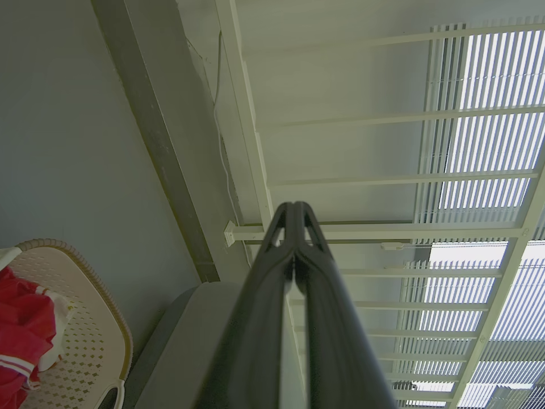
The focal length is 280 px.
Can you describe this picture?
A dark two-fingered gripper points into a pale indoor space with cream-coloured bars, bright slatted openings on the right, and a beige basket of red cloth at the lower left.
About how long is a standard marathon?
About 42.2 kilometres
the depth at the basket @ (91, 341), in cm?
46.0
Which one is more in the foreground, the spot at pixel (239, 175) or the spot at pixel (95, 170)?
spot at pixel (95, 170)
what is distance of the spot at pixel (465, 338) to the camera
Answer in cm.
118.8
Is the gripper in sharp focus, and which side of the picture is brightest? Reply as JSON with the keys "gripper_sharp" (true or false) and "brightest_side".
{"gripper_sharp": false, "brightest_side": "right"}
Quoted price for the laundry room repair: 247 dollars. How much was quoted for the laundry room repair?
The quoted price was 247 dollars.
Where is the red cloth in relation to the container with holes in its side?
The red cloth is inside the container.
